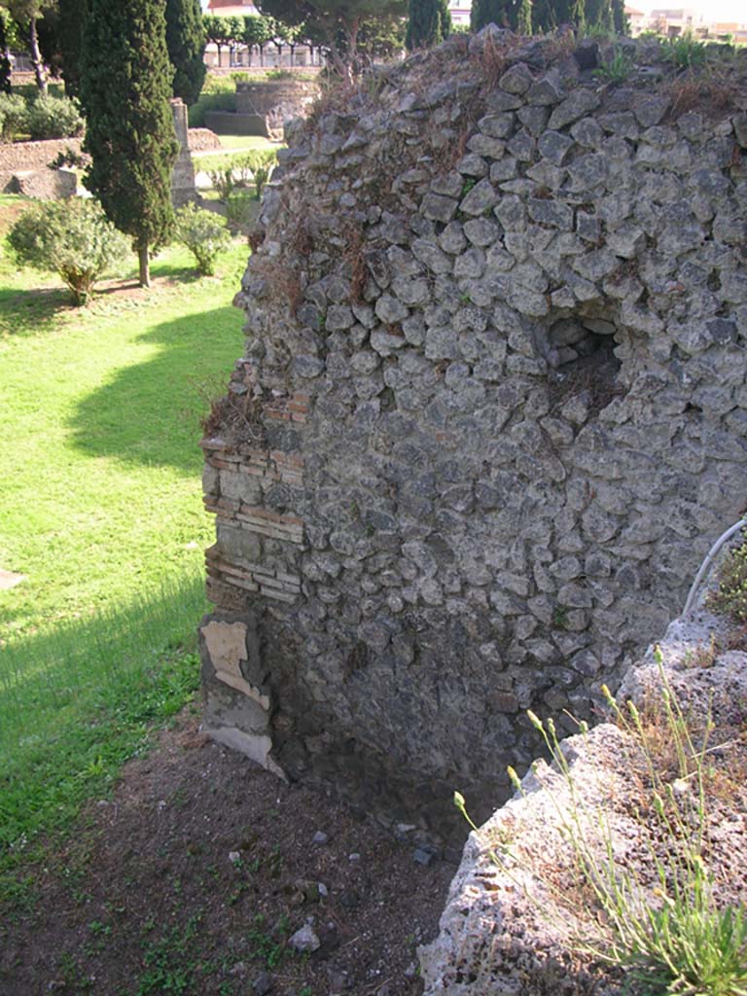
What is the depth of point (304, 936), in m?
4.059
